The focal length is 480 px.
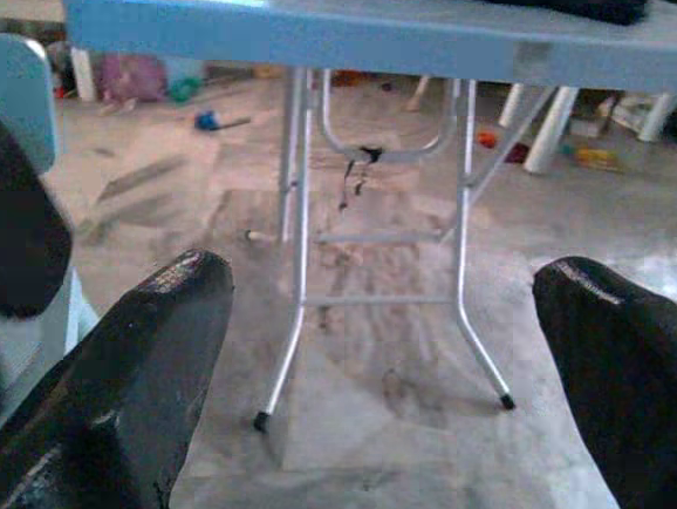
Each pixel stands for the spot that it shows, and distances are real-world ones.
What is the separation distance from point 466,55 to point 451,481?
2.348 feet

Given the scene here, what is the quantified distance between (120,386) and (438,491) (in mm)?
877

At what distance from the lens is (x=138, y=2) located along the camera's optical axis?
14.22 inches

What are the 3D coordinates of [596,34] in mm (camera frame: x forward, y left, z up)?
(441, -247, 210)

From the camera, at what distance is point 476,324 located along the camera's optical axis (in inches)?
44.18

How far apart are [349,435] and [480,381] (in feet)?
1.00

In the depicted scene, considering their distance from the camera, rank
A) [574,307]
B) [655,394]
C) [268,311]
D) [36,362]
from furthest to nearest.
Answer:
1. [268,311]
2. [36,362]
3. [574,307]
4. [655,394]

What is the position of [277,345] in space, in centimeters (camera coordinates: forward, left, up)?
(102.0, 13.1, -19.4)

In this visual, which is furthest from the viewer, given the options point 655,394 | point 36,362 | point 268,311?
point 268,311

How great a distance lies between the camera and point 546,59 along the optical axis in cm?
42.1

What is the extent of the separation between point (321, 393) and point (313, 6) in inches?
28.53

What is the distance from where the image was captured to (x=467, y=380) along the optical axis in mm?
988

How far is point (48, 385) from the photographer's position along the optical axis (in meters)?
0.06

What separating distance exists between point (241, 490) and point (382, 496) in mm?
237

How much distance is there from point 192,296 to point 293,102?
721 mm

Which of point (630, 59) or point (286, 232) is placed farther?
point (286, 232)

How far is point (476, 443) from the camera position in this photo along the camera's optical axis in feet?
2.91

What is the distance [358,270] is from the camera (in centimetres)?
123.9

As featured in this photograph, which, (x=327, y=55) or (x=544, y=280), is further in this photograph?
(x=327, y=55)

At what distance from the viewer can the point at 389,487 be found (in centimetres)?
81.9

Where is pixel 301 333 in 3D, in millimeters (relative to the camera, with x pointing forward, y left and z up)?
(1054, 81, -175)

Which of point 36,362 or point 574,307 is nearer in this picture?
point 574,307

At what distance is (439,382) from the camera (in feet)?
3.22
